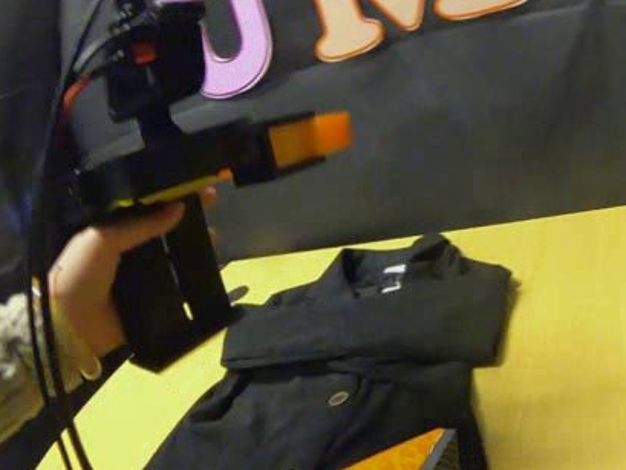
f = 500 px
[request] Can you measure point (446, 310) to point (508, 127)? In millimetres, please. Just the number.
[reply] 363
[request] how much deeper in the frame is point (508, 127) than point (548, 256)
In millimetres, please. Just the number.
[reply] 124
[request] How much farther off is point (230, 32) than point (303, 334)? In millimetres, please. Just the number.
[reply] 334
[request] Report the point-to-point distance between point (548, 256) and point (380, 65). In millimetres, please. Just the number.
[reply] 419
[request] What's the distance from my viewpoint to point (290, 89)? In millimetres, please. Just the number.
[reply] 845
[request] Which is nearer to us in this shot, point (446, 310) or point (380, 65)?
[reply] point (446, 310)
